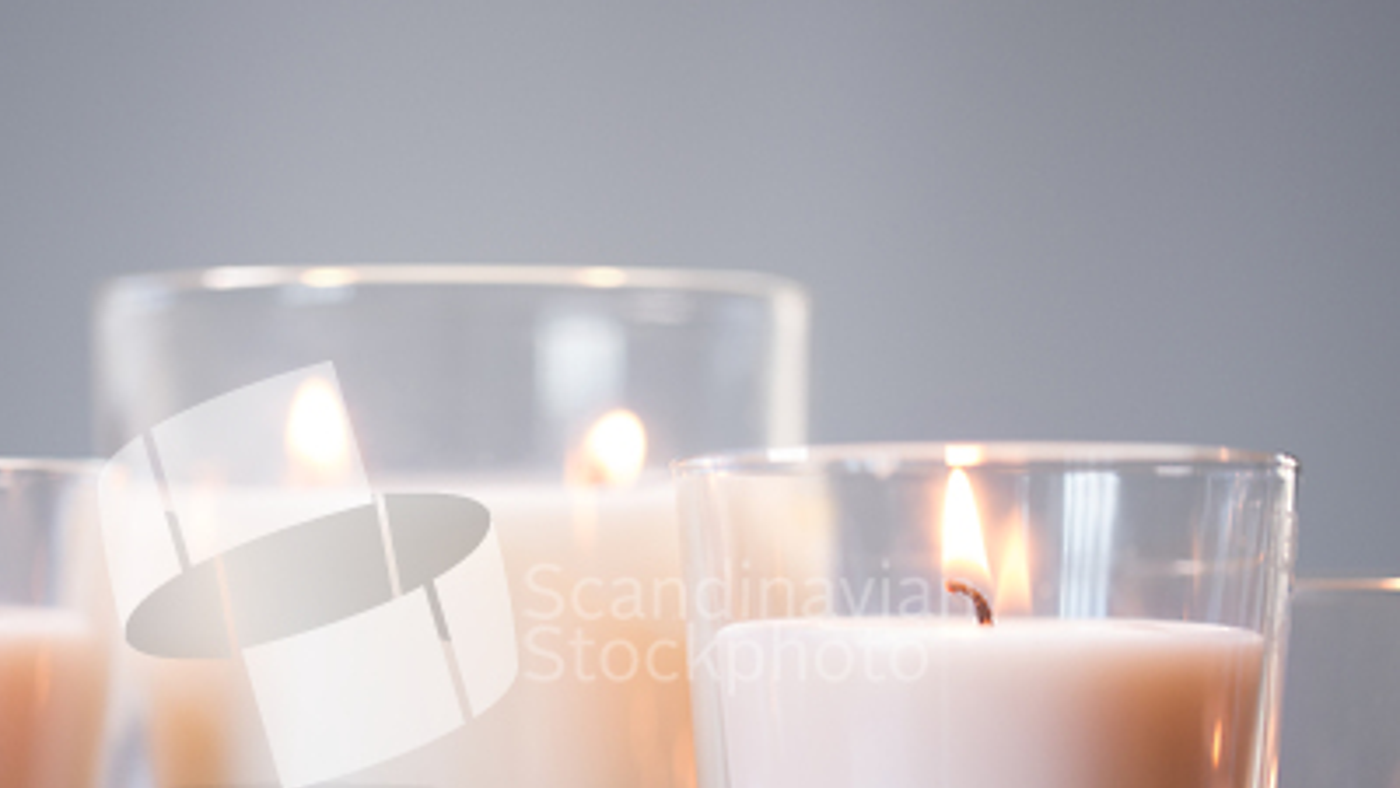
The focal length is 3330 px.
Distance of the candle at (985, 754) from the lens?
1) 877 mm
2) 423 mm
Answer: 2)
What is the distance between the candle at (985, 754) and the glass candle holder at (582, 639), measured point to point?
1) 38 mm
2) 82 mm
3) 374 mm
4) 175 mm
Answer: 2)
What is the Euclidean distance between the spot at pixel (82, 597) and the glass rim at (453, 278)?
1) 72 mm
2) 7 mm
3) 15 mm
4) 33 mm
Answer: 1)
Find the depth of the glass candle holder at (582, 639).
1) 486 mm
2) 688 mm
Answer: 1)
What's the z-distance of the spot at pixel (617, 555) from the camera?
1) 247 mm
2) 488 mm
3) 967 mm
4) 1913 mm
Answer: 2)
